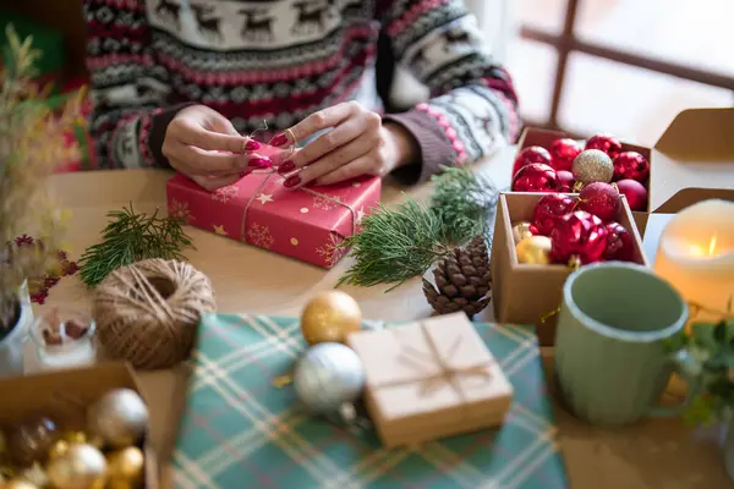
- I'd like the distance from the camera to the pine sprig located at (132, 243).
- approximately 1008 millimetres
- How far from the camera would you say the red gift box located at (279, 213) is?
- approximately 1023 millimetres
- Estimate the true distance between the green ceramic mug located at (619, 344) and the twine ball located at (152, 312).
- approximately 352 millimetres
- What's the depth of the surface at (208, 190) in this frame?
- approximately 1064 millimetres
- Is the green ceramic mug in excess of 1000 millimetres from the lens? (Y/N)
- N
